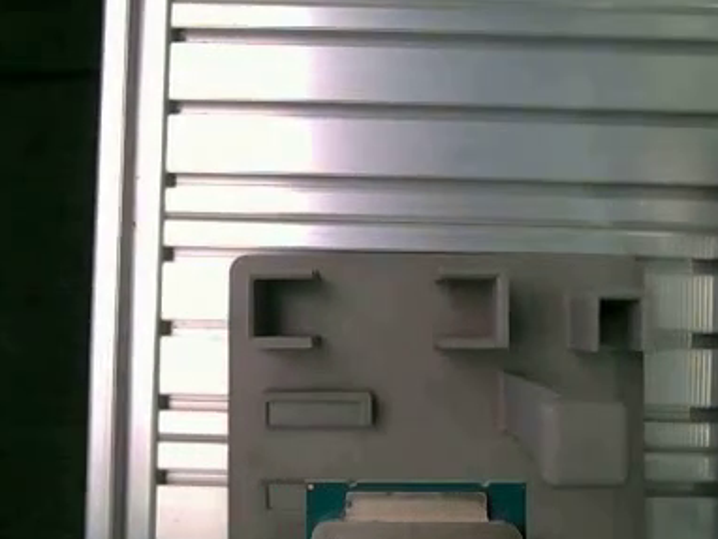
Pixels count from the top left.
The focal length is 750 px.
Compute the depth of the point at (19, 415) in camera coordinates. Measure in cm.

Its depth is about 122.0 centimeters.

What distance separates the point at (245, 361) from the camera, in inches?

15.4 inches.

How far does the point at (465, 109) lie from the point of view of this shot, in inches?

It's 15.9 inches away.

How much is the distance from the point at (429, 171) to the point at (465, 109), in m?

The distance is about 0.039 meters.

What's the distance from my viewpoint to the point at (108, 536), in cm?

Roughly 39.2 centimeters.

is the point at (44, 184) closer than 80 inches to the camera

Yes

